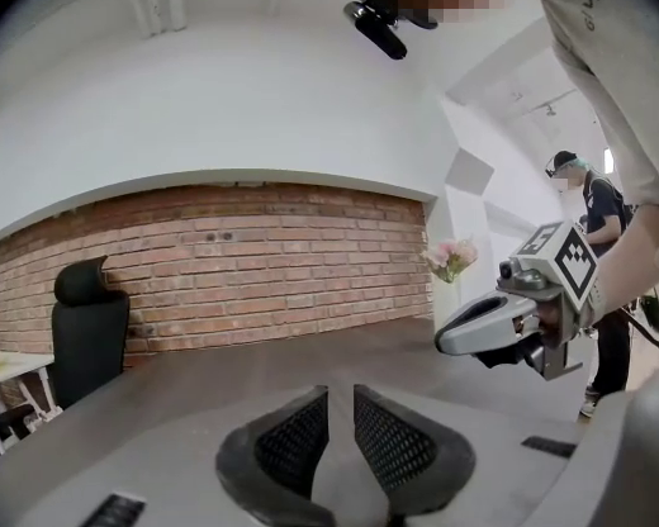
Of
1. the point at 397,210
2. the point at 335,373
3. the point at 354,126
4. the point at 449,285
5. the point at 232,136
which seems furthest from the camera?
the point at 397,210

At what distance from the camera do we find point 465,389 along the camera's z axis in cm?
24.2

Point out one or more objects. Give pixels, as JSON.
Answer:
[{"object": "black chair", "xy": [86, 332]}]

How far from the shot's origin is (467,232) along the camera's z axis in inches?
37.89

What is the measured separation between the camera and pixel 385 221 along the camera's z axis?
1033mm

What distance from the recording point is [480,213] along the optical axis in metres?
1.04

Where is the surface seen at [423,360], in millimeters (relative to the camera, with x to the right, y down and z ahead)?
(233, 236, 400)

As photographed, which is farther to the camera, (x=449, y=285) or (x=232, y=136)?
(x=232, y=136)

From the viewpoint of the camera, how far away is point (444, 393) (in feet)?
0.81

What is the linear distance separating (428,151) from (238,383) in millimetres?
1438

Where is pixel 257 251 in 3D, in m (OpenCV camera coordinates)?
(-0.305, -0.055, 0.798)

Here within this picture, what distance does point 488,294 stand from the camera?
0.19m

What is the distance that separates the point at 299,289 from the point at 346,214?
1.451ft

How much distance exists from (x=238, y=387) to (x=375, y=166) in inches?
40.35

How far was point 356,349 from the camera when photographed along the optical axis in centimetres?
55.1

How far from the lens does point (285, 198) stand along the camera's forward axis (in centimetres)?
87.6

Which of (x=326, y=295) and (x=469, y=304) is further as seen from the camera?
(x=326, y=295)

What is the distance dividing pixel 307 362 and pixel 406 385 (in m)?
0.28
